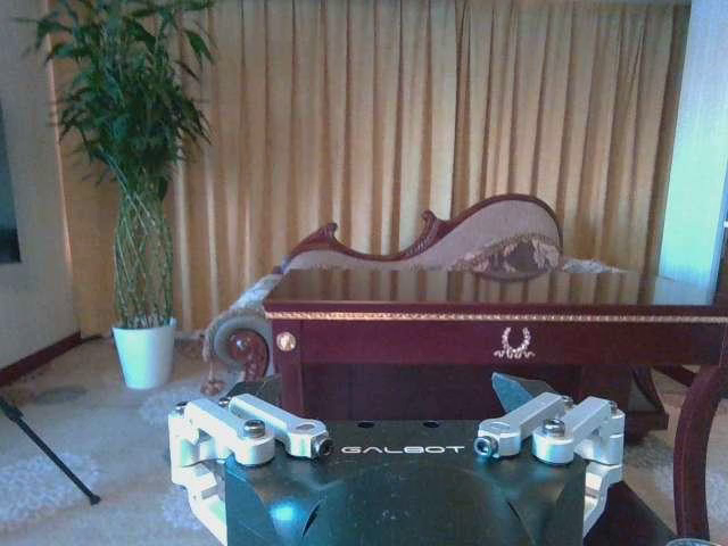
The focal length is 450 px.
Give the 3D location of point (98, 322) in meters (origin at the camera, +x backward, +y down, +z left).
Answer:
(-3.152, 0.316, 1.896)

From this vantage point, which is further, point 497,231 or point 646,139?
point 646,139

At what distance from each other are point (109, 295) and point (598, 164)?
3.569m

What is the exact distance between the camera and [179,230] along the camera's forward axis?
9.995 ft

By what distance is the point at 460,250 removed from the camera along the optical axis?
8.448ft

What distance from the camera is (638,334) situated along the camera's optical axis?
107.2 cm

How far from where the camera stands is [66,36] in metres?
2.725

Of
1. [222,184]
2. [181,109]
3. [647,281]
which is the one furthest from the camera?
[222,184]

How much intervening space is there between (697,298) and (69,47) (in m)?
2.749

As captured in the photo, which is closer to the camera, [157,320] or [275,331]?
[275,331]

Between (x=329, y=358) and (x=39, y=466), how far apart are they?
1.459 m

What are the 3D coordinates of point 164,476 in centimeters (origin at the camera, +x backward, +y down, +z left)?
(-166.1, 74.1, 75.4)

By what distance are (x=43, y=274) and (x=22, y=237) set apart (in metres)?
0.280

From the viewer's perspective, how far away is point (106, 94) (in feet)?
7.055

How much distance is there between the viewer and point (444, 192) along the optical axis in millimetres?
3075

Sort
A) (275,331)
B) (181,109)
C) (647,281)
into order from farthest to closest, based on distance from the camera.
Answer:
(181,109) > (647,281) > (275,331)

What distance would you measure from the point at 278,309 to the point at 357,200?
215.9 cm

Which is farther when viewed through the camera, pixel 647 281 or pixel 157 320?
pixel 157 320

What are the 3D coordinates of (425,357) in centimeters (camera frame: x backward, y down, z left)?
(-107.1, 19.1, -14.2)

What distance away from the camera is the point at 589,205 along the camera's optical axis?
10.533 ft

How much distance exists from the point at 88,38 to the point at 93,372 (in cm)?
182.2

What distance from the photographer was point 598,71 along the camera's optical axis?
3064mm

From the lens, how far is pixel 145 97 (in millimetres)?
2227
